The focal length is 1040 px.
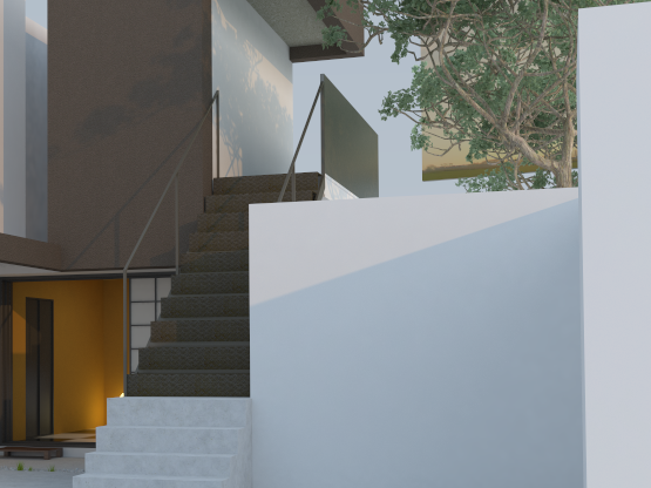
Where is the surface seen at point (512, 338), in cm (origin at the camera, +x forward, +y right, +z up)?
(756, 134, -69)

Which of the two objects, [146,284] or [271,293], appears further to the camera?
[146,284]

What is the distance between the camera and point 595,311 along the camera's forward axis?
356cm

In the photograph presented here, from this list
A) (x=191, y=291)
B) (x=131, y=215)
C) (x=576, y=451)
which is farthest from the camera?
(x=131, y=215)

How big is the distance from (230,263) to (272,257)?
64.4 inches

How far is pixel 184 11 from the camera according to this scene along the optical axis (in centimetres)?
1072

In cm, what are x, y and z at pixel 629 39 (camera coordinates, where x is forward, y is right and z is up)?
(362, 102, 68)

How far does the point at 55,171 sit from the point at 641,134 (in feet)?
27.2

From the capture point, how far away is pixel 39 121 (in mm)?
14478

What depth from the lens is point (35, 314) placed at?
12497 mm

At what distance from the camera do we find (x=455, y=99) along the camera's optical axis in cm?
1102

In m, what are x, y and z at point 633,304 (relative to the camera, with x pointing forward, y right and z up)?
(3.53, 1.03, -0.20)

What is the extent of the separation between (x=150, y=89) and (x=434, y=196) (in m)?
4.11

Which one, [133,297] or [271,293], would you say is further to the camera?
[133,297]

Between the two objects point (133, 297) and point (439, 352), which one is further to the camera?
point (133, 297)

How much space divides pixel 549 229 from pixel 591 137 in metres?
4.03

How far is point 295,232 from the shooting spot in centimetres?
800

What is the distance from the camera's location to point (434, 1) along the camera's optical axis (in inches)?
371

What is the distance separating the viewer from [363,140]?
12.8m

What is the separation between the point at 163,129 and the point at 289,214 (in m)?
3.11

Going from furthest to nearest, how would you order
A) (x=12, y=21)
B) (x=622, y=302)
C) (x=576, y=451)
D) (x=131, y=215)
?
(x=12, y=21) → (x=131, y=215) → (x=576, y=451) → (x=622, y=302)

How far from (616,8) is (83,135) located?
803cm

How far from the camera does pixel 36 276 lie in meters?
11.6
